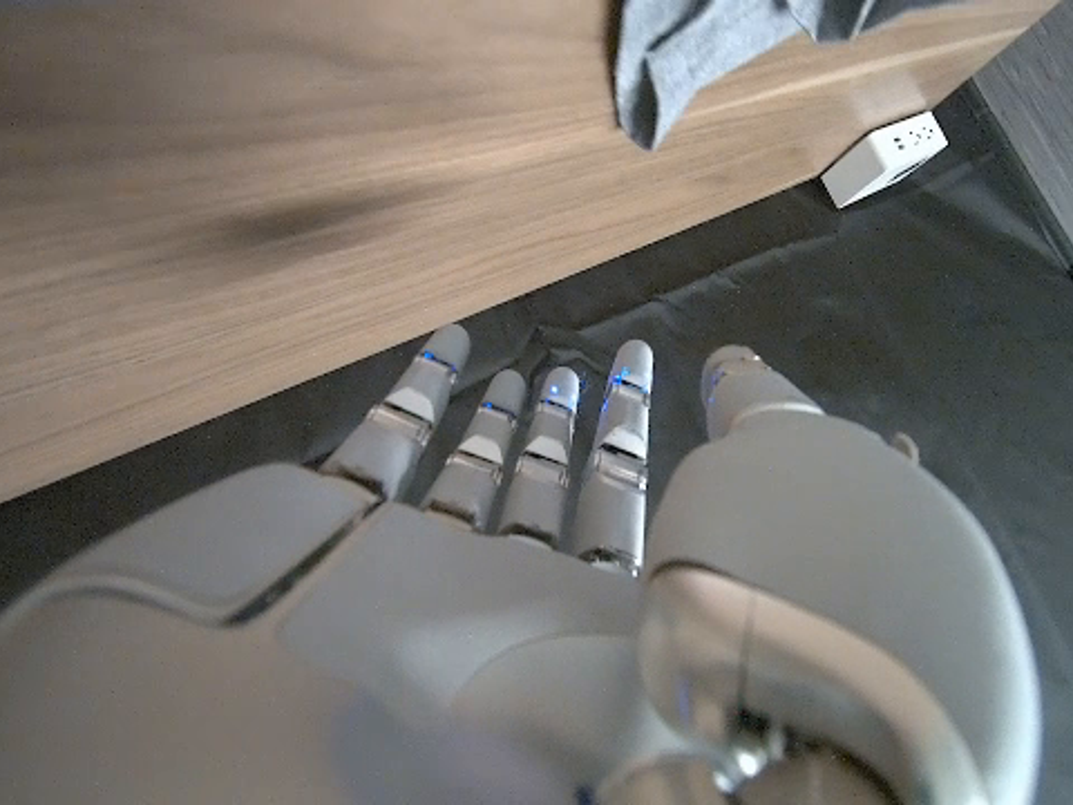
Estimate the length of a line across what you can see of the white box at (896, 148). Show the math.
True span: about 14.4 cm
Edges: (828, 190), (937, 124)
Span in the image = sqrt((937 - 828)^2 + (190 - 124)^2) = 127 px
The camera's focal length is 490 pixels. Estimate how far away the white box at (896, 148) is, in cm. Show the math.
Distance = focal length * true span / span in the image = 490 * 14.4 / 127 = 55.6 cm
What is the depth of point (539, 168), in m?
0.256
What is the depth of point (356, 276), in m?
0.255
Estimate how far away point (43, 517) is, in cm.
27.3
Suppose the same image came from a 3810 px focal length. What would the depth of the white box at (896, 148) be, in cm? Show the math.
Distance = focal length * true span / span in the image = 3810 * 14.4 / 127 = 432.0 cm
